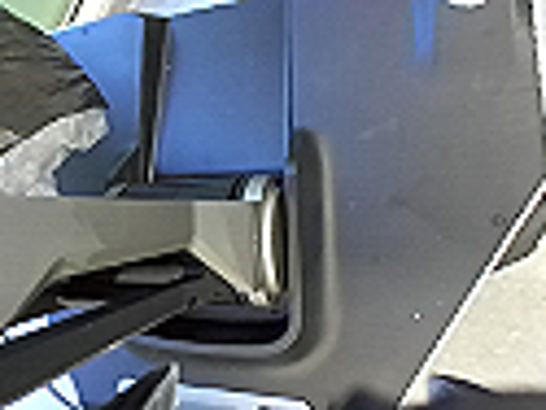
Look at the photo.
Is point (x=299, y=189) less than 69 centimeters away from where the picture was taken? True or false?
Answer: True.
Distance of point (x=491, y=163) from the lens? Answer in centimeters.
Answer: 36.2
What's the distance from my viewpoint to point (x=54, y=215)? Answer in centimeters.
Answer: 15.7
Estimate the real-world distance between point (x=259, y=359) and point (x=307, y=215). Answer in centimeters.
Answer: 14.3
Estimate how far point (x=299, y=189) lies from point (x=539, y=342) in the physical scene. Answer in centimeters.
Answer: 47.9
